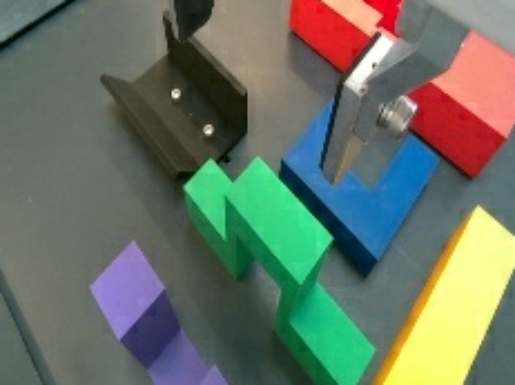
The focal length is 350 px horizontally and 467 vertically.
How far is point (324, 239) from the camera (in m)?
0.20
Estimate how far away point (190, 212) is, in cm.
29.7
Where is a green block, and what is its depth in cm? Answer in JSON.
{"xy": [328, 346], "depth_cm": 22.7}
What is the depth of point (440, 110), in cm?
31.9
